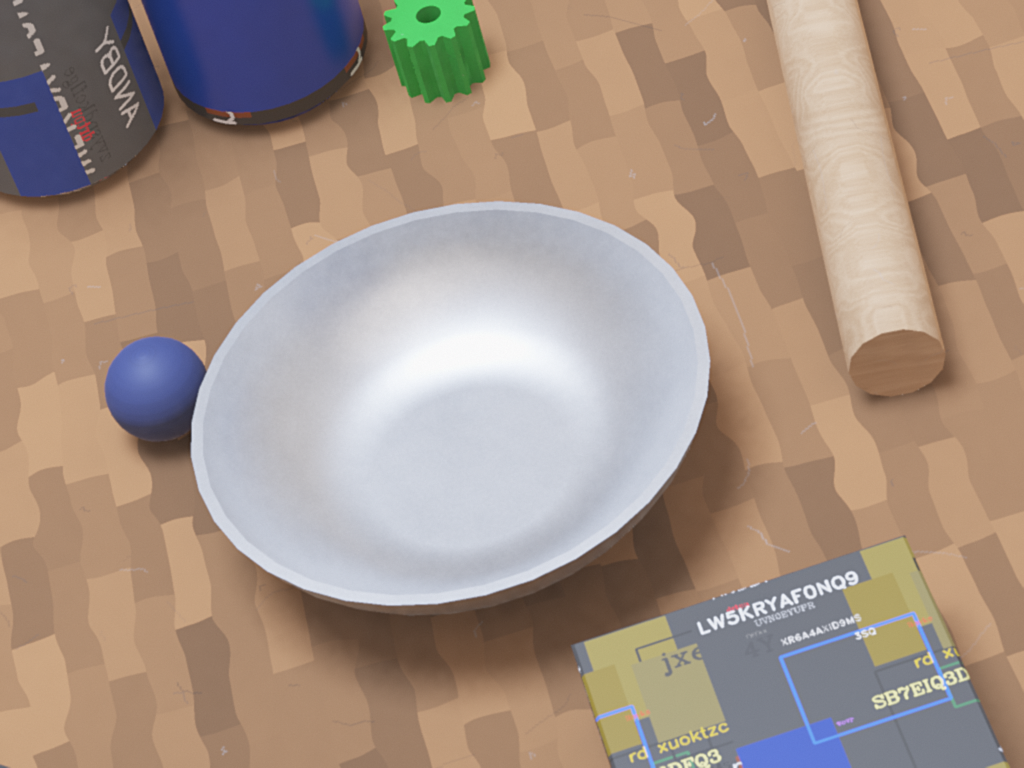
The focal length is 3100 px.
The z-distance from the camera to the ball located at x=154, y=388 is 82.0 centimetres.
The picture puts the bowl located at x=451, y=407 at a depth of 82.2 centimetres.
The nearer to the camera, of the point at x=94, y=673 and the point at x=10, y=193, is the point at x=94, y=673.
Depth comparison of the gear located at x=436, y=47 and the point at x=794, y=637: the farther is the gear located at x=436, y=47.
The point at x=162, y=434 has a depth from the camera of 82.7 centimetres.
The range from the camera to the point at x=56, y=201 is 91.4 centimetres.
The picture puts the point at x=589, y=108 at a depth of 89.3 centimetres.
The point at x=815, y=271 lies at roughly 83.3 centimetres from the camera.
